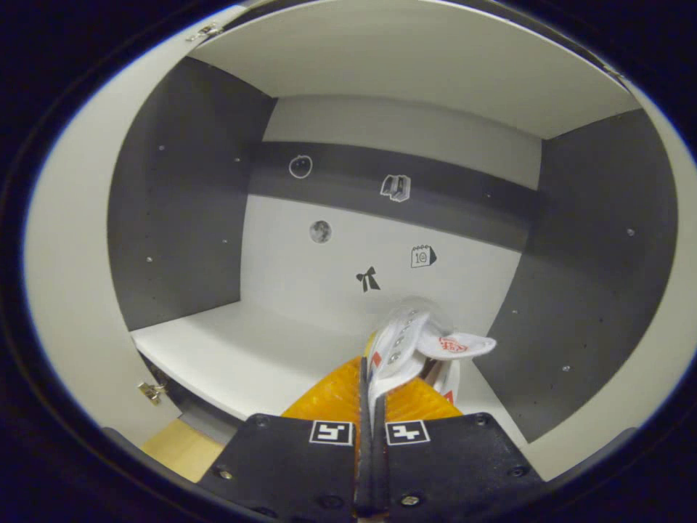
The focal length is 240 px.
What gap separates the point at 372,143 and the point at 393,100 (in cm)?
10.1

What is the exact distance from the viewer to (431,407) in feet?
0.26

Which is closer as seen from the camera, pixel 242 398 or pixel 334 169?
pixel 242 398

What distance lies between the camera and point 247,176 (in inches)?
14.49

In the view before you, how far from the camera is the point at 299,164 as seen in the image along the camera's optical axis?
355mm

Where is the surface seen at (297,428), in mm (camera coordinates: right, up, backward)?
(-20, -66, -60)

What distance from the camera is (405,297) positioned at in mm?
363

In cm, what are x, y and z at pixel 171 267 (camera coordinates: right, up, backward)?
(-24.7, -0.7, -25.5)

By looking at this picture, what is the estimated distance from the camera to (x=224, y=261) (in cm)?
37.5

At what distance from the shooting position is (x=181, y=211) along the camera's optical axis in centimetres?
25.2

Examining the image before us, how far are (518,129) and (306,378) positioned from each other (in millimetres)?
522

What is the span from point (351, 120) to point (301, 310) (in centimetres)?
38.9

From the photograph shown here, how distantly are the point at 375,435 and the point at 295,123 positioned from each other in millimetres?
460

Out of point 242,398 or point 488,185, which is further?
point 488,185

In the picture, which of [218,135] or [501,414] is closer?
[501,414]

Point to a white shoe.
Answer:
(409,345)

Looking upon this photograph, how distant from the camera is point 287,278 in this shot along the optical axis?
0.41 m

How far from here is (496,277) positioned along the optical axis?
1.032 feet
